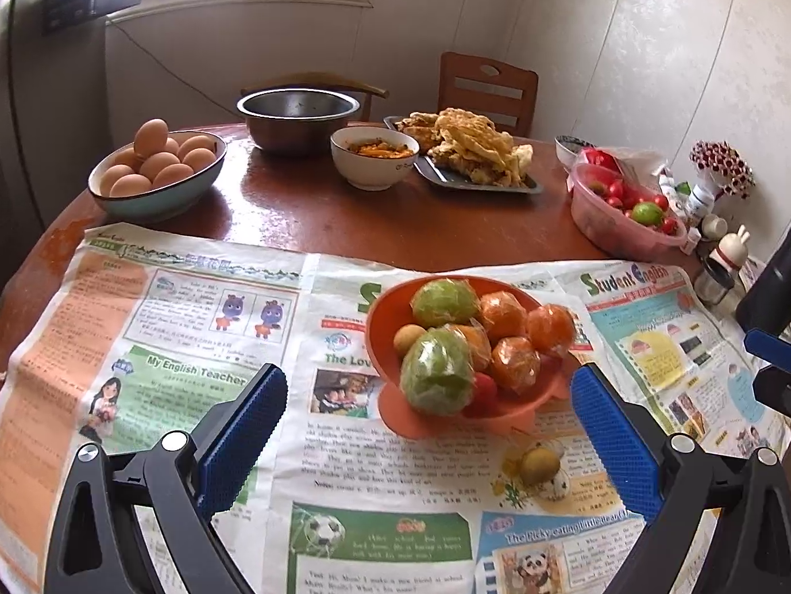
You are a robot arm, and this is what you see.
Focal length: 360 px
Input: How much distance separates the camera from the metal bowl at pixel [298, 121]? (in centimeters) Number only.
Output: 41.2
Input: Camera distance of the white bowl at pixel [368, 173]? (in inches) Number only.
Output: 16.1
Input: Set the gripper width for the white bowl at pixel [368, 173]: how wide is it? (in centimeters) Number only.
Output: 10.2
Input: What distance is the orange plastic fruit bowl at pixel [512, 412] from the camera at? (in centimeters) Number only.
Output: 21.7
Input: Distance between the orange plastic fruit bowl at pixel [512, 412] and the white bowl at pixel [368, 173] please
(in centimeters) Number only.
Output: 31.3
